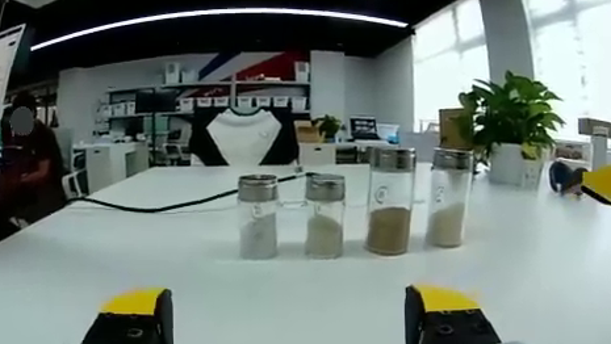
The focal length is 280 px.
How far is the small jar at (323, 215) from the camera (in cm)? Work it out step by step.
True size ≈ 3.9 cm
Endpoints: (309, 215), (344, 216)
Size in the image = √((344 - 309)² + (216 - 215)²) = 35 px
Depth = focal length · true size / size in the image = 280 · 3.9 / 35 = 31.2 cm
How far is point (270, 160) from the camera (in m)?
1.185
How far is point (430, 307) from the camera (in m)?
0.081
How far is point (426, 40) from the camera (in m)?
3.526
